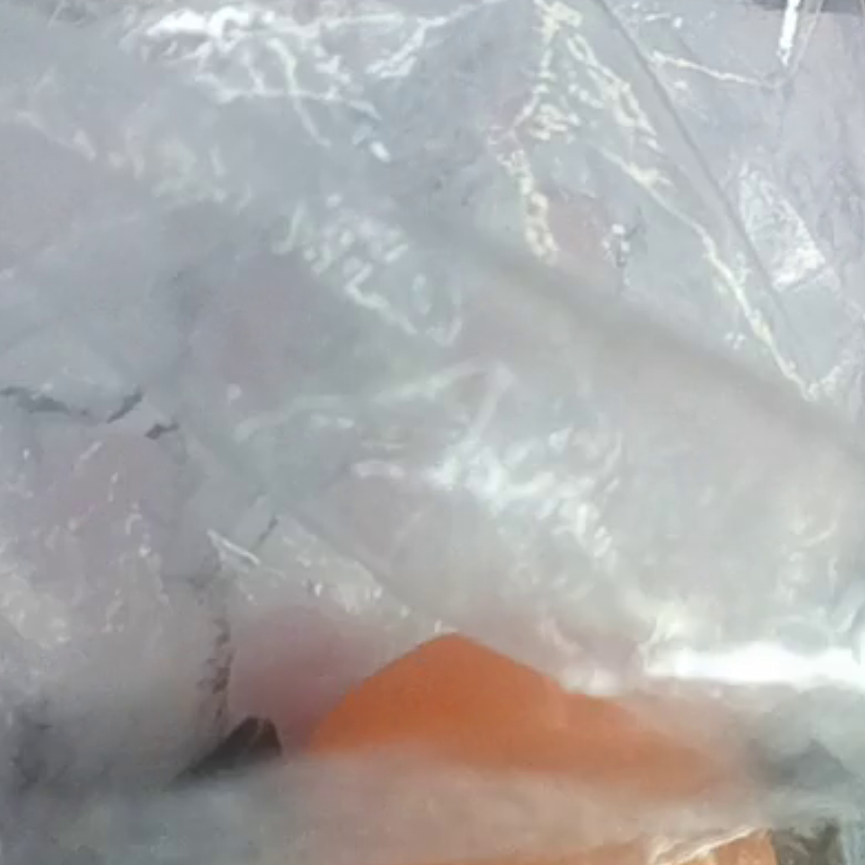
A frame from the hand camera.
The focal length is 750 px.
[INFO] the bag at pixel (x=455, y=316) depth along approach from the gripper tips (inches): 2.6
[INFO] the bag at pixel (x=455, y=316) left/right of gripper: left
